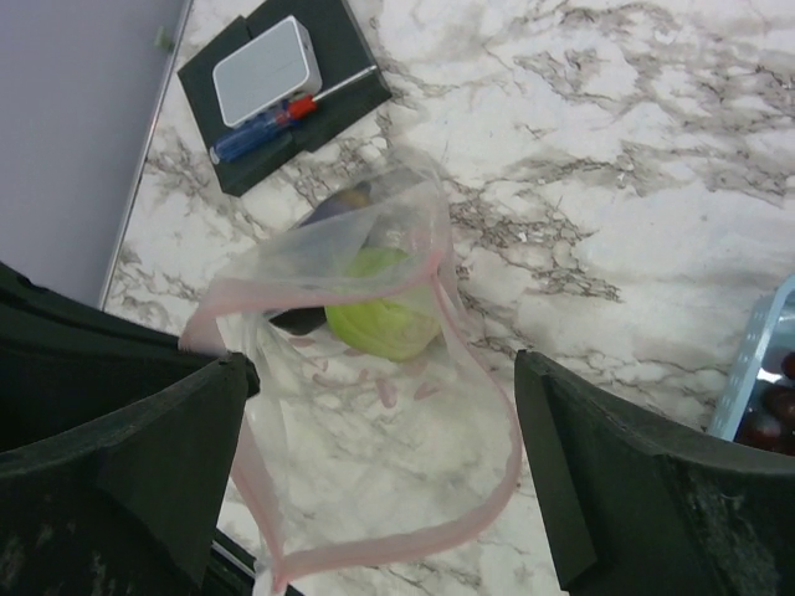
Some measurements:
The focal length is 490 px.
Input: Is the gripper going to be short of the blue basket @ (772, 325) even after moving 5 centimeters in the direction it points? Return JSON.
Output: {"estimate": true}
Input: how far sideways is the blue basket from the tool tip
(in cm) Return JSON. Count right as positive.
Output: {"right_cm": 21.5}
